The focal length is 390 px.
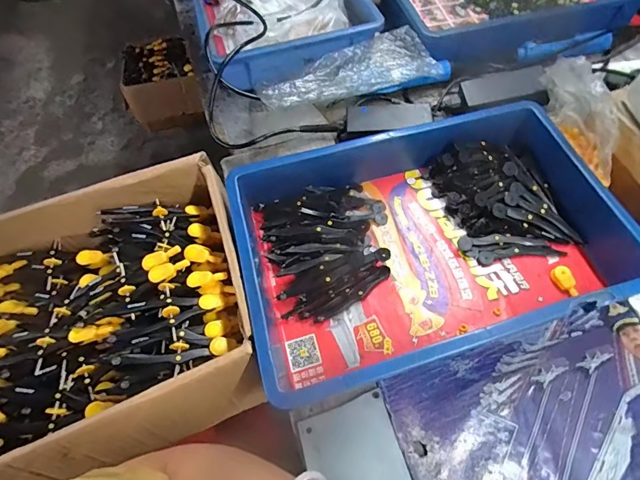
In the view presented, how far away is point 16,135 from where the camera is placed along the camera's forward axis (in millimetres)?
1504

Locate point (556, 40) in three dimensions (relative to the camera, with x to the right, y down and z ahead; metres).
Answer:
(0.394, -0.332, 0.618)

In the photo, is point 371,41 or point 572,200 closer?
point 572,200

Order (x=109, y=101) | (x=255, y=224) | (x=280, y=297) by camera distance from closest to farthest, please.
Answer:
(x=280, y=297), (x=255, y=224), (x=109, y=101)

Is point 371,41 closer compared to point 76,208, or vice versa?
point 76,208

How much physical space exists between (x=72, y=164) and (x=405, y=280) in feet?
4.643

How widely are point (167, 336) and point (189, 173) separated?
0.217 metres

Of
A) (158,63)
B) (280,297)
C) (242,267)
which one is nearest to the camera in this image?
(242,267)

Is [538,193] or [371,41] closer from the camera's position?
[538,193]

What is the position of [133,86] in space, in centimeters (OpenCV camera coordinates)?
(-61.3, -50.6, 132.3)

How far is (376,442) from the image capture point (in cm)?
38.8

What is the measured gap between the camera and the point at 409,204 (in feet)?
1.727

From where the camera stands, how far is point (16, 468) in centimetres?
35.9

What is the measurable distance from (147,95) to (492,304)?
1323mm

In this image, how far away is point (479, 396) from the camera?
40.4cm

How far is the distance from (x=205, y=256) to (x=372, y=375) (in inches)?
9.70

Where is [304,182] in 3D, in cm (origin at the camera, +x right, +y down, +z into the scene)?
(-2.0, -7.9, 53.7)

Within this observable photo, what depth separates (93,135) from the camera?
143.4 cm

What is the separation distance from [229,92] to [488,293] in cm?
52.7

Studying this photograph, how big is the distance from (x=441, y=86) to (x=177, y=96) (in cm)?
104.1

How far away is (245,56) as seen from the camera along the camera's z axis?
596 mm

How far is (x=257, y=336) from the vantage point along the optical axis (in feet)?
1.258

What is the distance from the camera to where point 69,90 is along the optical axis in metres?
1.564
